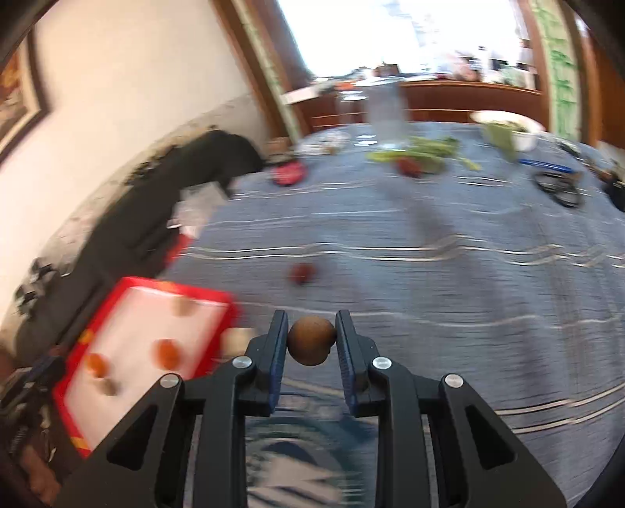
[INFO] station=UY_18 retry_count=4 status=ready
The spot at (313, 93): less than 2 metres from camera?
Yep
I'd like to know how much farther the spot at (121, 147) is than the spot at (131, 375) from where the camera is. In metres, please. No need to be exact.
Roughly 0.69 metres
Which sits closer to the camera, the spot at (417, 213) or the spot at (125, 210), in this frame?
The spot at (417, 213)
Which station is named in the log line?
The station named in the log line is UY_18.
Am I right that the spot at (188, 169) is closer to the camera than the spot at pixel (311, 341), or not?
Nope
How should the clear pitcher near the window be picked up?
Grip it firmly but gently and keep it upright, since it could break or spill.
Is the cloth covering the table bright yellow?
No, the cloth is greyish blue with pale stripes.
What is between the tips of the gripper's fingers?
A small round brown object
